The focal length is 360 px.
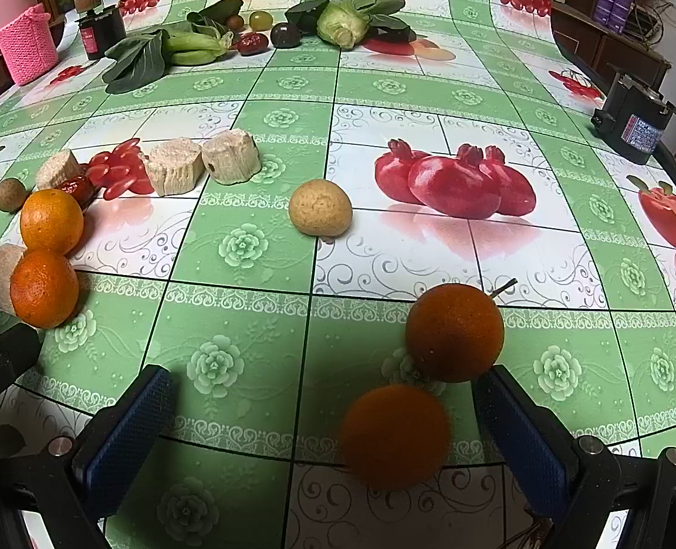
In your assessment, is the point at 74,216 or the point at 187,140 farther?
the point at 187,140

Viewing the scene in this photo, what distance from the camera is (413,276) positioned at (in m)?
0.140

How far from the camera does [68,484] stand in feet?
0.159

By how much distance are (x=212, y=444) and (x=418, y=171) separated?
0.155m

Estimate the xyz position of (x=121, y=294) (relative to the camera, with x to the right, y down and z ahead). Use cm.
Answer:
(-8.9, 0.9, 13.0)

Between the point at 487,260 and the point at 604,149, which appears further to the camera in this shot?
the point at 604,149

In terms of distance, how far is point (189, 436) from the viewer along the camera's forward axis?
101 millimetres

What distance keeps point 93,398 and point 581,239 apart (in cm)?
23.0

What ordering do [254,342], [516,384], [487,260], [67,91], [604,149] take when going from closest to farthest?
1. [516,384]
2. [254,342]
3. [487,260]
4. [604,149]
5. [67,91]

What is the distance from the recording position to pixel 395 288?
0.447 ft

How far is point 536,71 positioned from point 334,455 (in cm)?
38.7

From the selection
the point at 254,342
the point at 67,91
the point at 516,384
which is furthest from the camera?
the point at 67,91

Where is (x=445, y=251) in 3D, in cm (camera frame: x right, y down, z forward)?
(4.5, -1.0, 14.7)

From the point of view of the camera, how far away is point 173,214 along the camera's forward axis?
15.5cm

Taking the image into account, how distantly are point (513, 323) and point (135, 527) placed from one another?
6.01 inches

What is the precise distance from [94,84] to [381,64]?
0.275 meters

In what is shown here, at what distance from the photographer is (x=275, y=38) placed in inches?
10.61

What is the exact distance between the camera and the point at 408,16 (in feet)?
1.163

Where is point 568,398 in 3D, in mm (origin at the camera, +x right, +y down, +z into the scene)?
(87, 47, 110)

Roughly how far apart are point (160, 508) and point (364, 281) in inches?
4.29

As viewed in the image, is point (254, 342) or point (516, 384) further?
point (254, 342)

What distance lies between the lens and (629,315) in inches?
5.11

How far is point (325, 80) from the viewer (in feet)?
0.768
